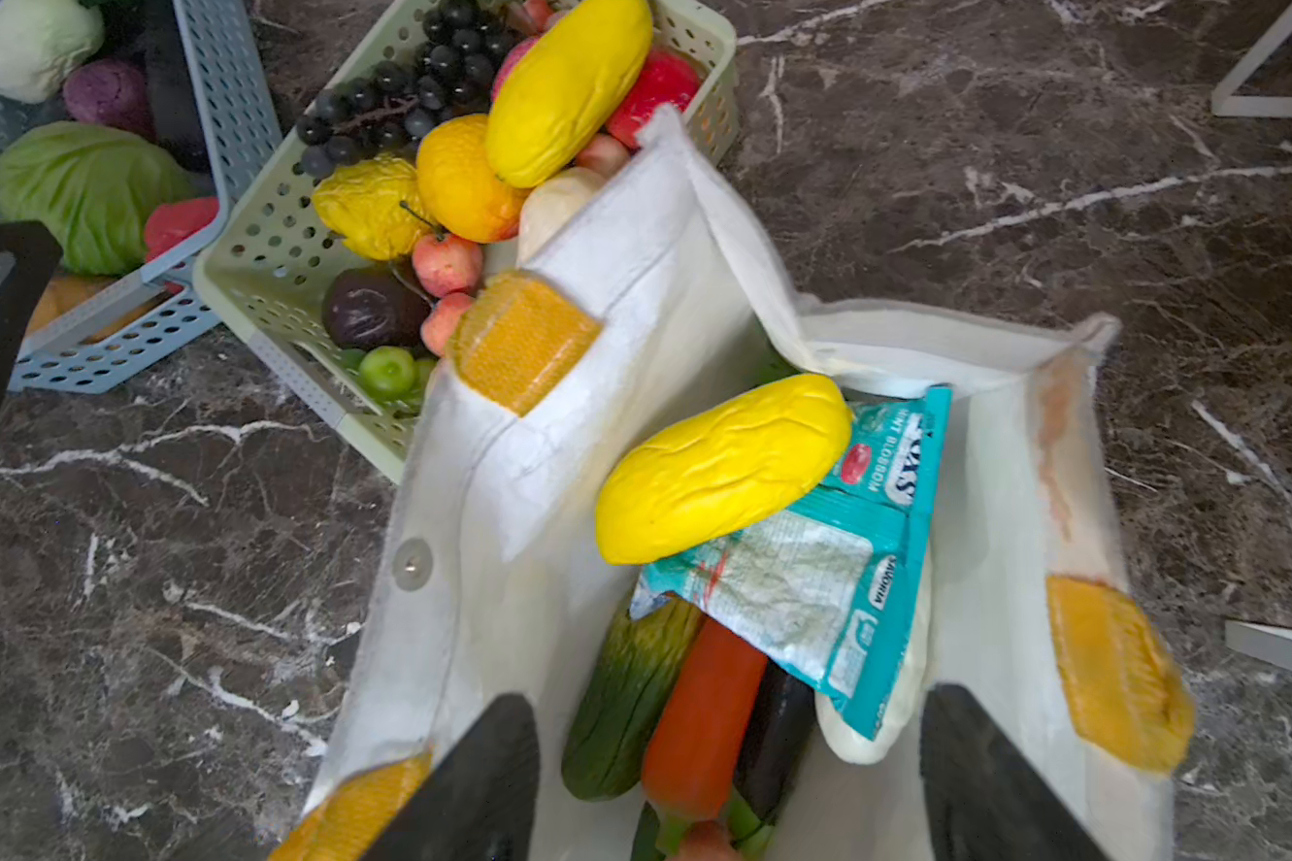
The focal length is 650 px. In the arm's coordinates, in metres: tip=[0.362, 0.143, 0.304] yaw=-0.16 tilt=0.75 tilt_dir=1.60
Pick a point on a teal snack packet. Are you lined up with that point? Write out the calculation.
Teal snack packet: at (806, 582)
Where the gripper would land if lowered vertically: (802, 608)
Gap right in the picture: about 0.001 m
Gap up in the picture: about 0.008 m
Picture right, in the arm's axes = (cos(yaw), sin(yaw)) = (cos(-0.16), sin(-0.16)) = (0.987, -0.159)
Picture up, in the arm's axes = (-sin(yaw), cos(yaw)) = (0.159, 0.987)
Move = gap right * picture right + gap up * picture up = 0.001 * (0.987, -0.159) + 0.008 * (0.159, 0.987) = (0.002, 0.008) m
New position = tip + move = (0.362, 0.143) + (0.002, 0.008) = (0.364, 0.151) m
Length of the move = sqrt(0.002^2 + 0.008^2) = 0.008 m
Lined up (within 0.02 m)? 0.008 < 0.02, so yes
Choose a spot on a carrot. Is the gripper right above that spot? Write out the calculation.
Carrot: at (689, 760)
Where the gripper would land if lowered vertically: (802, 608)
Gap right in the picture: about -0.056 m
Gap up in the picture: about -0.066 m
Picture right, in the arm's axes = (cos(yaw), sin(yaw)) = (cos(-0.16), sin(-0.16)) = (0.987, -0.159)
Picture up, in the arm's axes = (-sin(yaw), cos(yaw)) = (0.159, 0.987)
Move = gap right * picture right + gap up * picture up = -0.056 * (0.987, -0.159) + (-0.066) * (0.159, 0.987) = (-0.066, -0.056) m
New position = tip + move = (0.362, 0.143) + (-0.066, -0.056) = (0.296, 0.087) m
Length of the move = sqrt((-0.066)^2 + (-0.056)^2) = 0.087 m
Lined up (within 0.02 m)? 0.087 >= 0.02, so no
